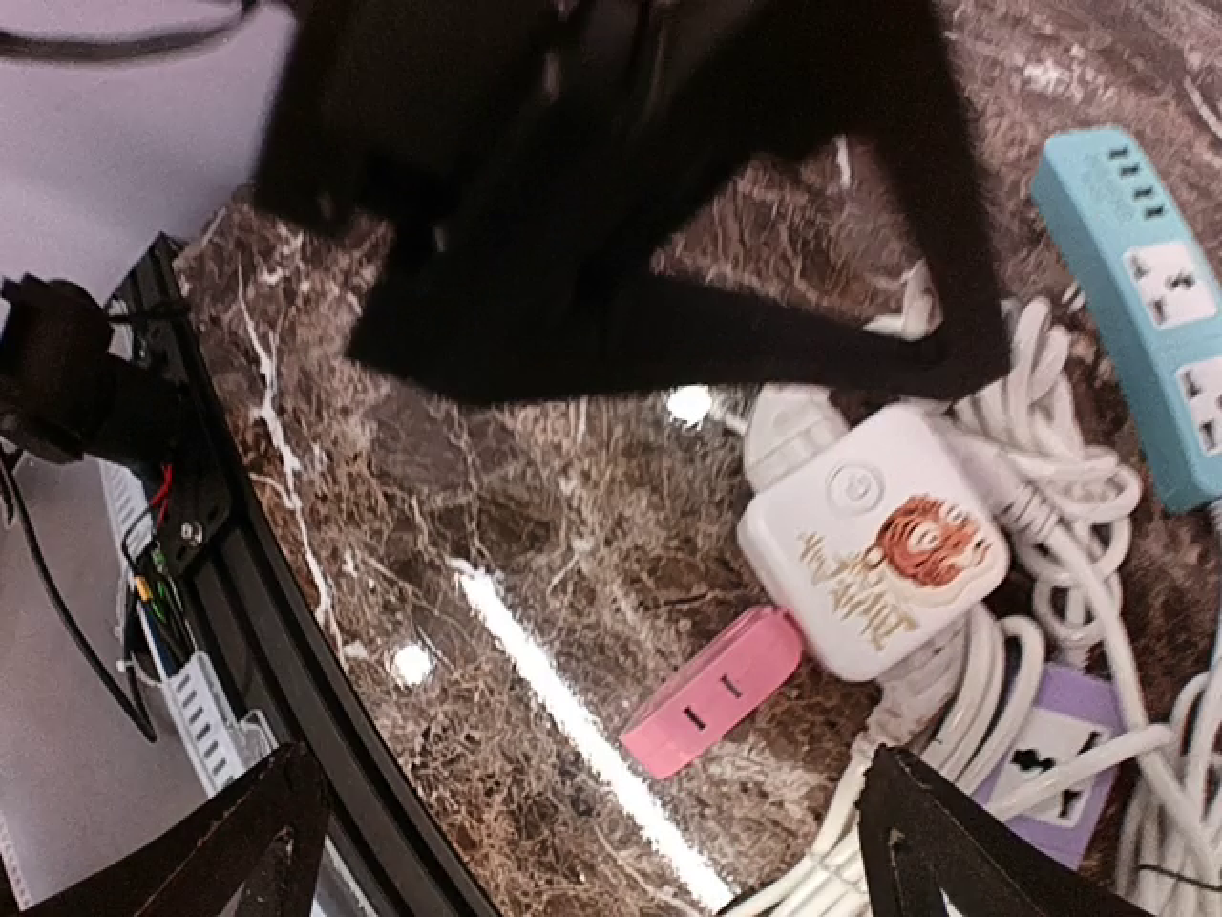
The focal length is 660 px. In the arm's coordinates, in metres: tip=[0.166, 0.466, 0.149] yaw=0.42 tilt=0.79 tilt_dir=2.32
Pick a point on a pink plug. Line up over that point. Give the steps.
Pink plug: at (753, 658)
Spot straight below the gripper: (681, 736)
Offset right in the image ≈ 0.019 m
Offset up in the image ≈ 0.020 m
Image right, in the arm's axes = (cos(yaw), sin(yaw)) = (cos(0.42), sin(0.42)) = (0.913, 0.408)
Image up, in the arm's axes = (-sin(yaw), cos(yaw)) = (-0.408, 0.913)
Move = offset right * image right + offset up * image up = 0.019 * (0.913, 0.408) + 0.020 * (-0.408, 0.913) = (0.009, 0.026) m
New position = tip + move = (0.166, 0.466) + (0.009, 0.026) = (0.175, 0.492) m
Distance to move = sqrt(0.009^2 + 0.026^2) = 0.028 m
Lined up before moving (within 0.02 m)? 0.028 >= 0.02, so no
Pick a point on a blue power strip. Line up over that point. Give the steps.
Blue power strip: at (1117, 228)
Spot straight below the gripper: (681, 736)
Offset right in the image ≈ 0.176 m
Offset up in the image ≈ 0.162 m
Image right, in the arm's axes = (cos(yaw), sin(yaw)) = (cos(0.42), sin(0.42)) = (0.913, 0.408)
Image up, in the arm's axes = (-sin(yaw), cos(yaw)) = (-0.408, 0.913)
Move = offset right * image right + offset up * image up = 0.176 * (0.913, 0.408) + 0.162 * (-0.408, 0.913) = (0.095, 0.220) m
New position = tip + move = (0.166, 0.466) + (0.095, 0.220) = (0.261, 0.686) m
Distance to move = sqrt(0.095^2 + 0.220^2) = 0.240 m
Lined up before moving (within 0.02 m)? 0.240 >= 0.02, so no
